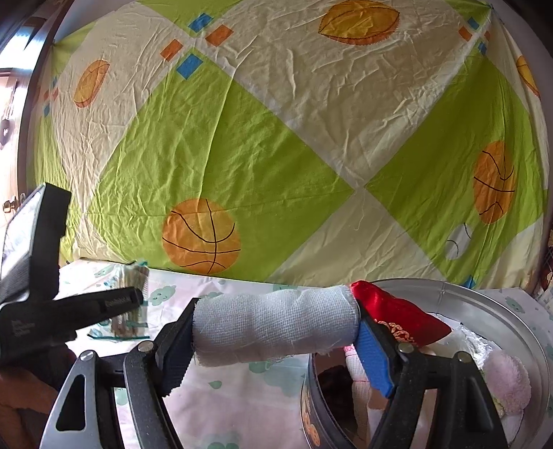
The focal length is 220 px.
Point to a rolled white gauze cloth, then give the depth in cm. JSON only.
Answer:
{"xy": [276, 328], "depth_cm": 8.8}

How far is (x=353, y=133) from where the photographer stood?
27.9 cm

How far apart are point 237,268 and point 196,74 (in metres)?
0.34

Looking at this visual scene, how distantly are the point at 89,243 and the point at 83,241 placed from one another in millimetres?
23

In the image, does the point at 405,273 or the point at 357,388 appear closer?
the point at 357,388

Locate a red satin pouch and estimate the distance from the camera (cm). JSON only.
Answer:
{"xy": [399, 315], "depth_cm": 12.5}

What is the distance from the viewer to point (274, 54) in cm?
25.8

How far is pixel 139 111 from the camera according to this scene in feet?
0.99

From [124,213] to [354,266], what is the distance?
0.43 meters

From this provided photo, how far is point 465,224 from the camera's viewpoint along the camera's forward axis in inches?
11.47

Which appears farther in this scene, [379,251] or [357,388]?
[379,251]

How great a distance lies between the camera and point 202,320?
89 millimetres

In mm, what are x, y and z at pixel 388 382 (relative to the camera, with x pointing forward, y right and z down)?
(55, 39, 53)

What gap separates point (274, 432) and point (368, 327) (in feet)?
0.45

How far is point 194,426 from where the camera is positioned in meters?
0.12

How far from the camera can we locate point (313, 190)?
311 millimetres

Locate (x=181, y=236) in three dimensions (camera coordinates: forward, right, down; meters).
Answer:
(0.353, -0.161, 0.019)

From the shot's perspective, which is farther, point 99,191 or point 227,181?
point 99,191

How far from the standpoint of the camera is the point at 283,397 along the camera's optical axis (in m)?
0.16

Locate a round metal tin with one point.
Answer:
(490,311)
